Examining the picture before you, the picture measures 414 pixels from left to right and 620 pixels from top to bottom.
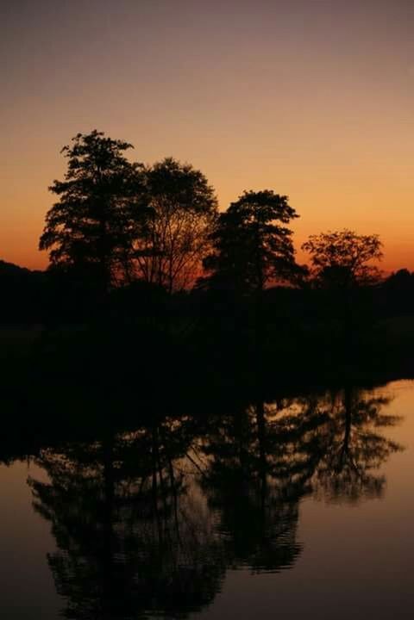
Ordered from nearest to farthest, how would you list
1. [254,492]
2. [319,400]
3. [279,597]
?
[279,597]
[254,492]
[319,400]

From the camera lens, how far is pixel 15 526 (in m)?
16.7

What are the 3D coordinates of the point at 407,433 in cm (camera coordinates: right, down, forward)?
(893, 551, 2775)

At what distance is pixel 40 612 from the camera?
11.7 m

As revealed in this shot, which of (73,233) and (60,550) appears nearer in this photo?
(60,550)

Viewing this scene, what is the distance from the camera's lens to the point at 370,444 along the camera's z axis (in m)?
25.9

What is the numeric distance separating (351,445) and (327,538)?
36.7 feet

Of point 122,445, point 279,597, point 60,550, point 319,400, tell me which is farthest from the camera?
point 319,400

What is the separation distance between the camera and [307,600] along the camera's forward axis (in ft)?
39.1

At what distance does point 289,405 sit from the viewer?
3528 cm

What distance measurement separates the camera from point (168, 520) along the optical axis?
662 inches

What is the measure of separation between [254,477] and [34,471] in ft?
25.1

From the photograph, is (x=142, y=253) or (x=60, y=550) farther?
(x=142, y=253)

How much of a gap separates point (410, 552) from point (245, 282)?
40.2 metres

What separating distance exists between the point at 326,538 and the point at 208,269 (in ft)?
135

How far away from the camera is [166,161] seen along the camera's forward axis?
52750 mm

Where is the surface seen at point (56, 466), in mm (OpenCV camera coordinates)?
(-5372, 5588, 22234)

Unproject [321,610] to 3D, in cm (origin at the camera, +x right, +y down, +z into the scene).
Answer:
(211, 556, 1148)

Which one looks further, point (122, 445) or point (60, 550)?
point (122, 445)

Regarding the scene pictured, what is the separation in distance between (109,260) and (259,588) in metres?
30.1

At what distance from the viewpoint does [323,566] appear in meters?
13.6

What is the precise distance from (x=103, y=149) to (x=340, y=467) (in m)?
27.0

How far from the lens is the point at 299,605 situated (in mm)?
11695
